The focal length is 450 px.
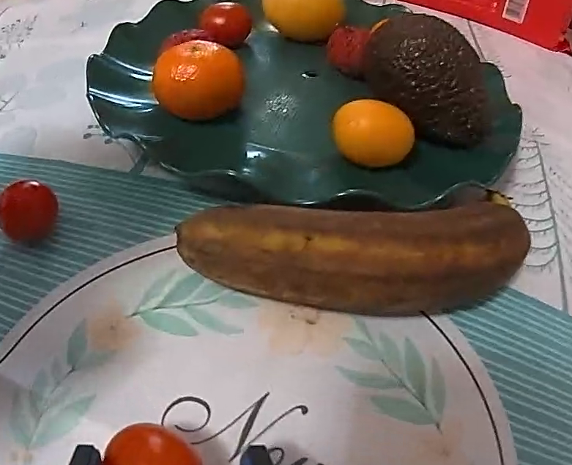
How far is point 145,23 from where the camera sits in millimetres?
272

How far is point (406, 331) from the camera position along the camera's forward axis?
0.158 meters

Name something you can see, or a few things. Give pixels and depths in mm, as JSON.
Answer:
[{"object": "avocado", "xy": [425, 78], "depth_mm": 196}, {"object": "green plate", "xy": [286, 159], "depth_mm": 204}, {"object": "browned banana", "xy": [352, 258], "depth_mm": 139}]

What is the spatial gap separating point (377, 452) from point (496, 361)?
6.2cm

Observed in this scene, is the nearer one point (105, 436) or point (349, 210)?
point (105, 436)

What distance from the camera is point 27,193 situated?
16.3 centimetres

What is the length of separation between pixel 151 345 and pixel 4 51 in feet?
1.061

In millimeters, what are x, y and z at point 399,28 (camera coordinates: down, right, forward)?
(-103, 61, 205)

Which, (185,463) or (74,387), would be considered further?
(74,387)

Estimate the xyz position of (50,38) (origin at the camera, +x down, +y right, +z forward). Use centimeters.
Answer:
(-17.7, -18.2, 32.0)

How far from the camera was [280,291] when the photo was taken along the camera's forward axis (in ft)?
0.487

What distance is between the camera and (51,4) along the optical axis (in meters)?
0.387

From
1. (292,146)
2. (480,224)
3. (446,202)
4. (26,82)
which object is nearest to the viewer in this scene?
(480,224)

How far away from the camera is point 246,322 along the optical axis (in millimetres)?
155

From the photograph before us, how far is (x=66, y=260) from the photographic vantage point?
0.168 meters

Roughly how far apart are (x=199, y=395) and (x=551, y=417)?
13.5 cm

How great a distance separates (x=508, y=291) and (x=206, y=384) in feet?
0.432

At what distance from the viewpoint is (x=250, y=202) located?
0.569ft
